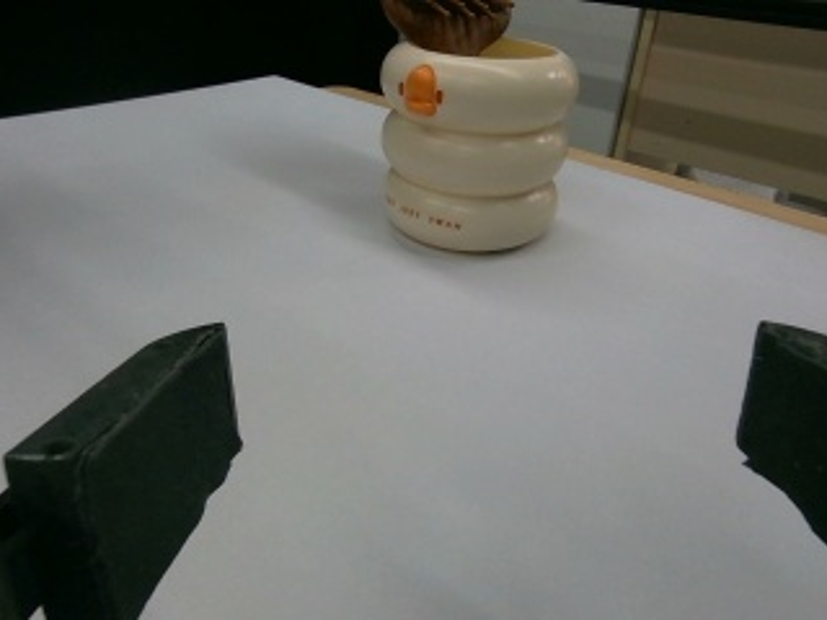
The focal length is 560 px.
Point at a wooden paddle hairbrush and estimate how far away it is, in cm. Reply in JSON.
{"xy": [453, 27], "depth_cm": 28.6}
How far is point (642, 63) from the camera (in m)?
1.348
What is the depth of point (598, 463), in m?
0.191
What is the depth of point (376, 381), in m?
0.219
